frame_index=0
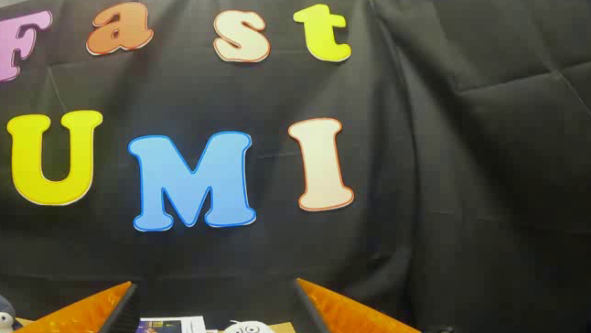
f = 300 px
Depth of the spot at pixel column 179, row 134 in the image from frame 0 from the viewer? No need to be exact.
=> 836 millimetres
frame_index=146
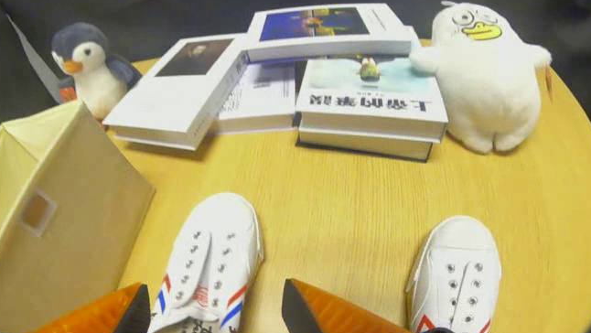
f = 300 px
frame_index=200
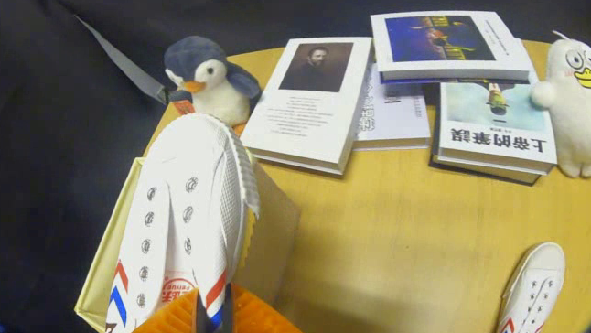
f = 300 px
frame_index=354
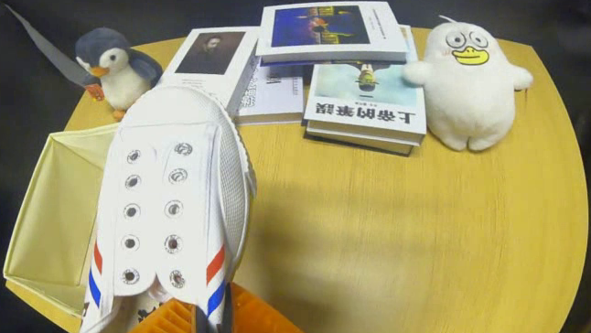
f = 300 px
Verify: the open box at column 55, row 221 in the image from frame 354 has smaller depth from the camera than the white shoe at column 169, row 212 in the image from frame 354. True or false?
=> False
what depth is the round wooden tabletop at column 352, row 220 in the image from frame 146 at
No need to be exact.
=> 314 millimetres
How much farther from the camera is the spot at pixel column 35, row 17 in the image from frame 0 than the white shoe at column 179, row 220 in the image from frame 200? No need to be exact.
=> 562 millimetres
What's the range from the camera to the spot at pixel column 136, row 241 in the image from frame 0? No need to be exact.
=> 763 millimetres
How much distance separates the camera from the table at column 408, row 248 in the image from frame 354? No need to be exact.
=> 381 millimetres
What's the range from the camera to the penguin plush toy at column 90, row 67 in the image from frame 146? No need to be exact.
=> 387 millimetres
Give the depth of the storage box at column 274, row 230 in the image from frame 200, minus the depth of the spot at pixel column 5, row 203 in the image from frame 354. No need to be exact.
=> -339 millimetres
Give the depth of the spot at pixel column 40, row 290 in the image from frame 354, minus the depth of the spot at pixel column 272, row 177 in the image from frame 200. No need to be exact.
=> -238 millimetres
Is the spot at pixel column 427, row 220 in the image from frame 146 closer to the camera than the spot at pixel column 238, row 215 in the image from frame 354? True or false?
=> False
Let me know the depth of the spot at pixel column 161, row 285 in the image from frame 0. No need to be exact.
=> 769 millimetres
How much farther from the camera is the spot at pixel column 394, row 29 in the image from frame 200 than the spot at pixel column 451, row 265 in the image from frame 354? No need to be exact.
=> 81 millimetres
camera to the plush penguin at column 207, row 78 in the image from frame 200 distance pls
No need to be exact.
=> 435 millimetres
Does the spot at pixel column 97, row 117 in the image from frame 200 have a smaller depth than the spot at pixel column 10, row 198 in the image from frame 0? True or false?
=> False
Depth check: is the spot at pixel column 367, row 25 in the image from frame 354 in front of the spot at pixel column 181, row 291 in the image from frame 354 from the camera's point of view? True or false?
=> False
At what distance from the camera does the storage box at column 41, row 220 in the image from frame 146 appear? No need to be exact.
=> 182 millimetres
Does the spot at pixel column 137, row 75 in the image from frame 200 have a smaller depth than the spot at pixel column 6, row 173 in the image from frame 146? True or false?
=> False
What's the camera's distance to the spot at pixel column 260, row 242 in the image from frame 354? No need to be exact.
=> 415 millimetres
